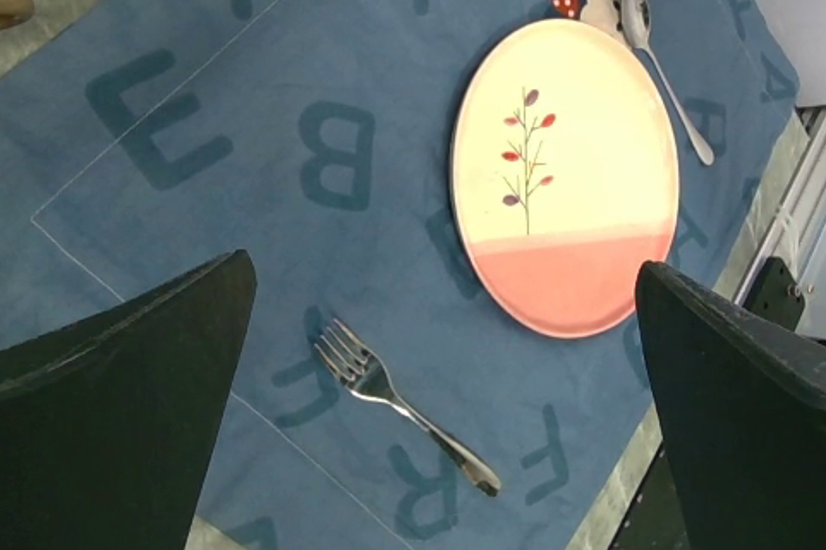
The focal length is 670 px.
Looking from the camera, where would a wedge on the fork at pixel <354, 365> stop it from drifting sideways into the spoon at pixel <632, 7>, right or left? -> right
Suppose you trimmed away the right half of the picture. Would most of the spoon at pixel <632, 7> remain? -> no
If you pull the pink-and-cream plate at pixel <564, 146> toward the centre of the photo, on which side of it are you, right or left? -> left
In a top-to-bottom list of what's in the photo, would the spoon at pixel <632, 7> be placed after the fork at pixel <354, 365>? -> no
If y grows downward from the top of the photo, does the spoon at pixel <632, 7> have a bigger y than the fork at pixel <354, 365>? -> no
